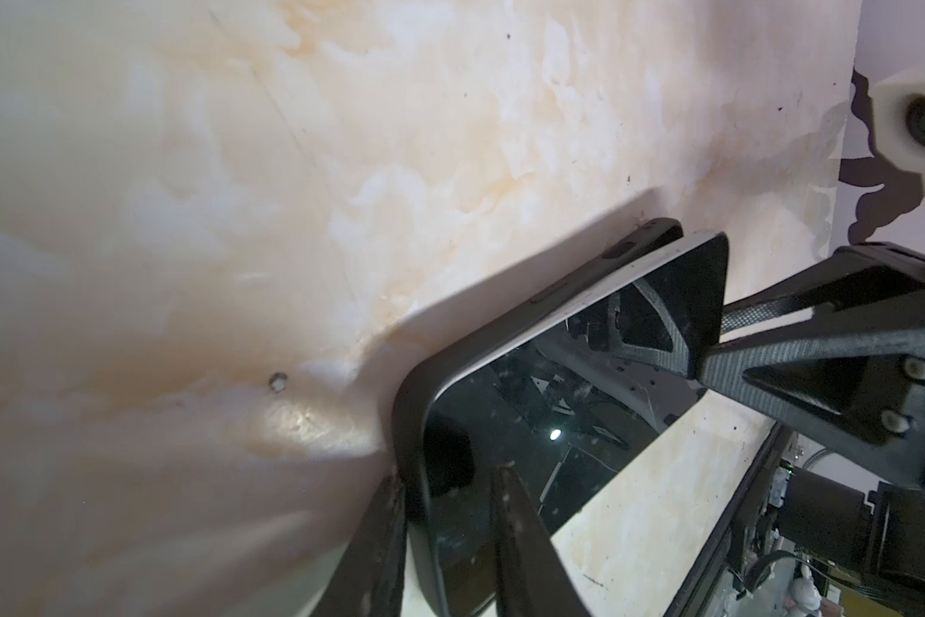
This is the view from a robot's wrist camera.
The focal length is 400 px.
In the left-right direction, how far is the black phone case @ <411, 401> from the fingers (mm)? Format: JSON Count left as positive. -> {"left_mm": 7}
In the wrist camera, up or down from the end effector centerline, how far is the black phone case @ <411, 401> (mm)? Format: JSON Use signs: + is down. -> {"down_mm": -23}
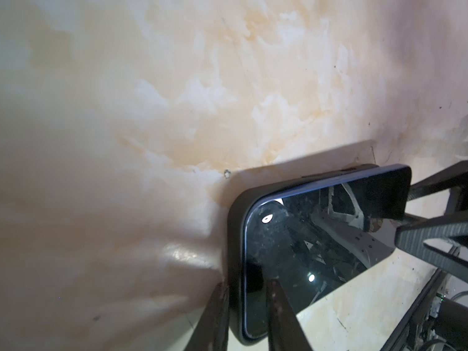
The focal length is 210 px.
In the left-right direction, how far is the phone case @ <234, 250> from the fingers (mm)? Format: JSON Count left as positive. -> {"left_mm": 5}
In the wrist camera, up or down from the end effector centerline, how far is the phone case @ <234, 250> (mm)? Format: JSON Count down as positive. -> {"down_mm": -20}
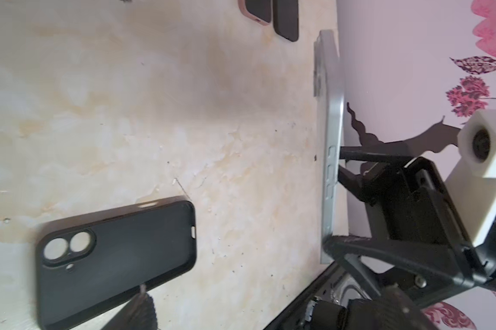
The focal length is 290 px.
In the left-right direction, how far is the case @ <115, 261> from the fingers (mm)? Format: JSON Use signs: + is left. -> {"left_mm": 136}
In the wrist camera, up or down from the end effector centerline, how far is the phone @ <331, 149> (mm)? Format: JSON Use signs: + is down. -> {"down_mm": -19}
